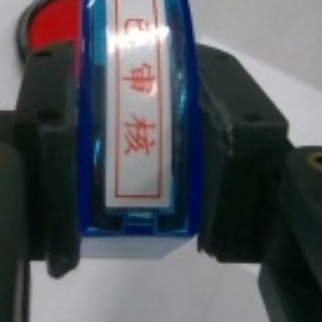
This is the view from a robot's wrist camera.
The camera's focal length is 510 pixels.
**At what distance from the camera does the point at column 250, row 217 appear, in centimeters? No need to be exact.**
10 cm

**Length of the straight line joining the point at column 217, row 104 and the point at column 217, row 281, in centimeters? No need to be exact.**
14 cm

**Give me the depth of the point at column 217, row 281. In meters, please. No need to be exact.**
0.22 m

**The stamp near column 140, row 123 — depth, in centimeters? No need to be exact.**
10 cm

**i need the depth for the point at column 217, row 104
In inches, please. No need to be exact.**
4 in

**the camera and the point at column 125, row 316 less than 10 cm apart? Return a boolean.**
False

